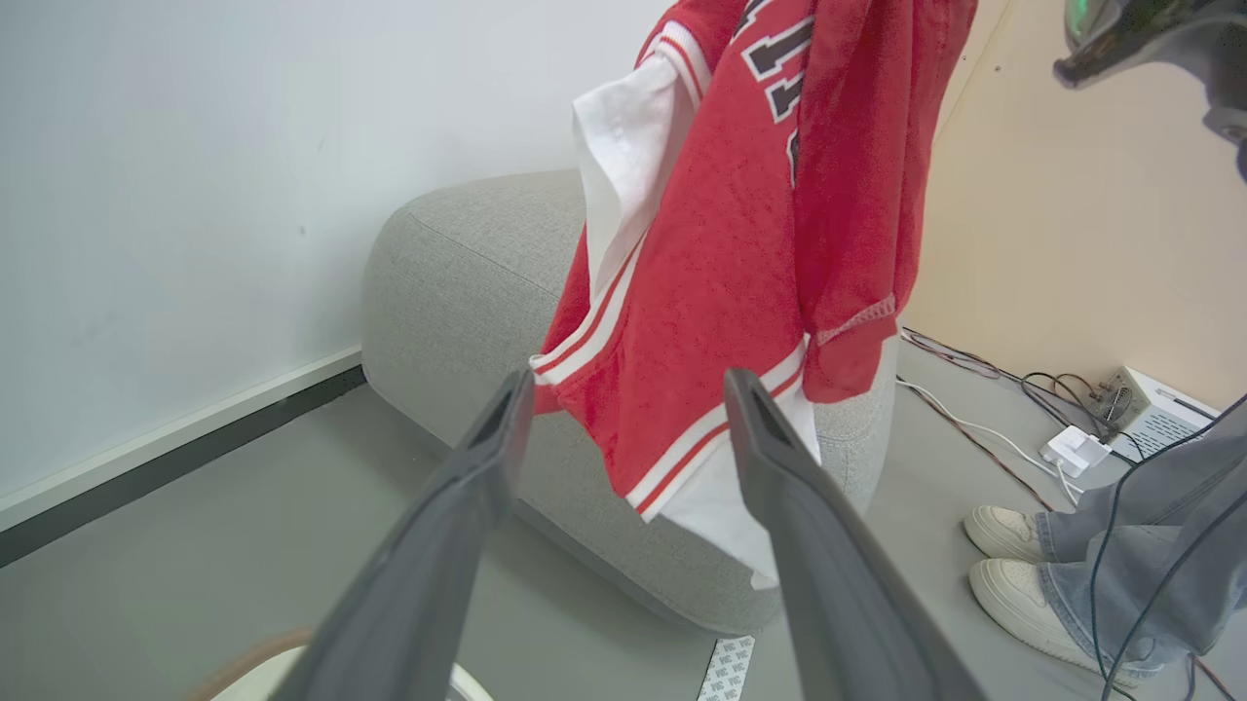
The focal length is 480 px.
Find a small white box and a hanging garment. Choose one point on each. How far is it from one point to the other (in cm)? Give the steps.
Small white box: pixel (1149, 408), depth ≈ 100.5 cm
Hanging garment: pixel (741, 292), depth ≈ 18.6 cm
Difference across the image ≈ 115.2 cm
Depth difference = 100.5 - 18.6 = 81.9 cm
Total distance = √(difference across the image² + depth difference²) = √(115.2² + 81.9²) = 141.3 cm
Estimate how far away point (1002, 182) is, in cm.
113.9
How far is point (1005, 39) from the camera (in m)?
1.031
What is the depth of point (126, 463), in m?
0.444
